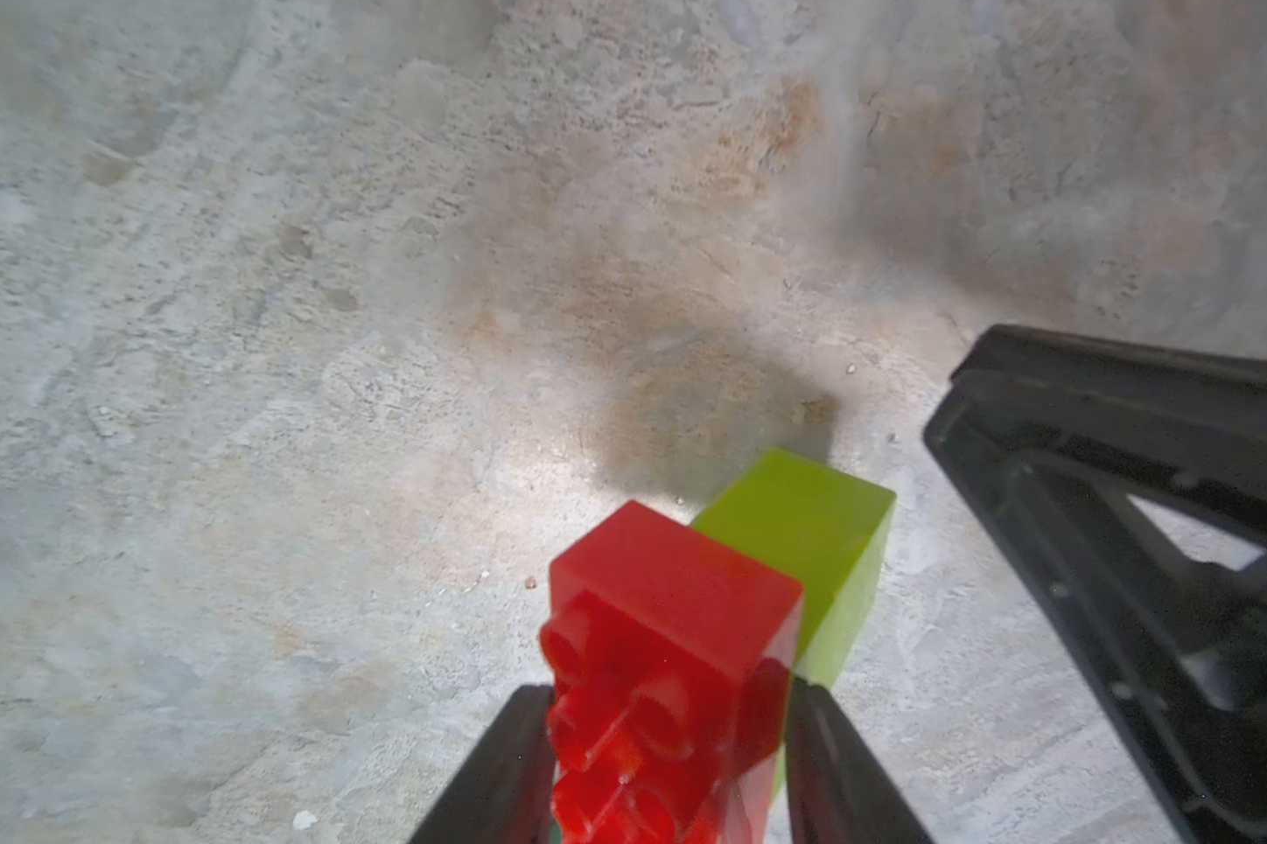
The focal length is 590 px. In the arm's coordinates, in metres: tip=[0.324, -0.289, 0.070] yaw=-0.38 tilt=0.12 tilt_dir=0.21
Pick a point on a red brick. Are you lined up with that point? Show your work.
Red brick: at (678, 603)
Where the gripper would land: (677, 706)
Error right in the picture ≈ -0.001 m
Error up in the picture ≈ 0.026 m
Picture right, in the arm's axes = (cos(yaw), sin(yaw)) = (cos(-0.38), sin(-0.38)) = (0.929, -0.371)
Picture up, in the arm's axes = (-sin(yaw), cos(yaw)) = (0.371, 0.929)
Move = error right × picture right + error up × picture up = -0.001 × (0.929, -0.371) + 0.026 × (0.371, 0.929) = (0.009, 0.025) m
Goal = tip + move = (0.324, -0.289) + (0.009, 0.025) = (0.333, -0.264) m
Distance to move = √(0.009² + 0.025²) = 0.027 m
Lined up (within 0.02 m)? 0.027 ≥ 0.02, so no
